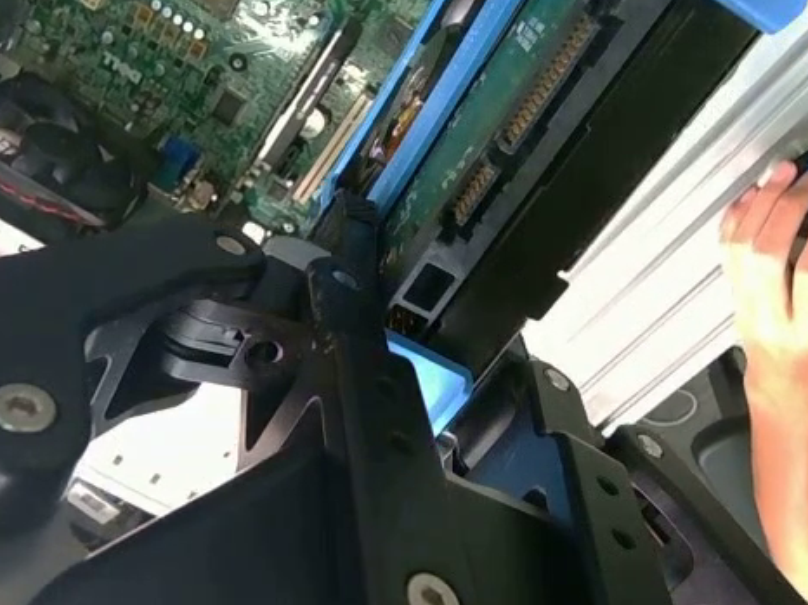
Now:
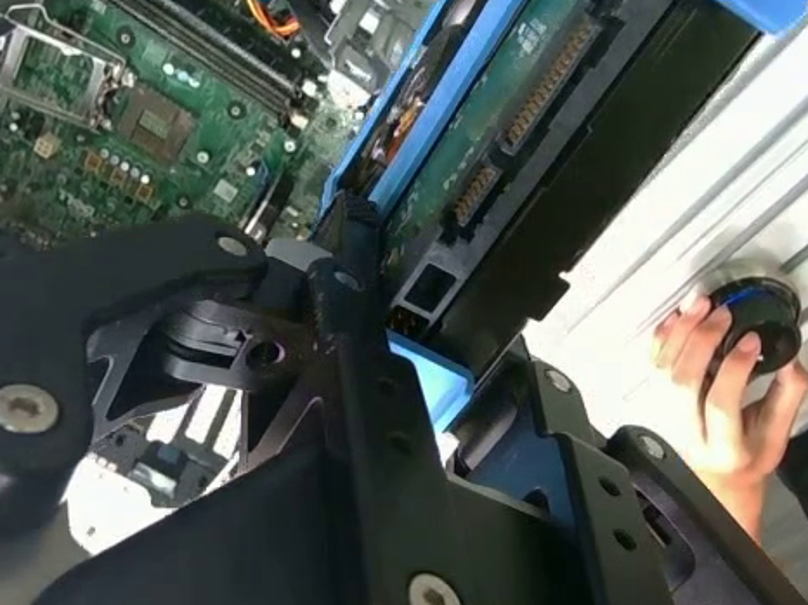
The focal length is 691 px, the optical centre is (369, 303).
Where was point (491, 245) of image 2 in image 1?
moved
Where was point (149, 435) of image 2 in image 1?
hidden
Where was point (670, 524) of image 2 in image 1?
on the gripper
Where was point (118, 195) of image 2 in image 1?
[168, 56]
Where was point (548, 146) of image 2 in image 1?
moved
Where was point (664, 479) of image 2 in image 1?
on the gripper
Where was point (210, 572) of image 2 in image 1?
on the gripper
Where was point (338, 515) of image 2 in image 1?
on the gripper
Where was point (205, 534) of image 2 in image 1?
on the gripper
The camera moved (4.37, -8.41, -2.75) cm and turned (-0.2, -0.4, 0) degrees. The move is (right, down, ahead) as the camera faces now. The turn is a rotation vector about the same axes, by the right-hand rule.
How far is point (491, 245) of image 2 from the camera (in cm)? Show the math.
In image 1: it moved, so can't triangulate
Depth by eye: about 12.0 cm
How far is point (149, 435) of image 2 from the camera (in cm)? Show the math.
In image 1: hidden, so can't triangulate
Depth by eye: about 40.8 cm
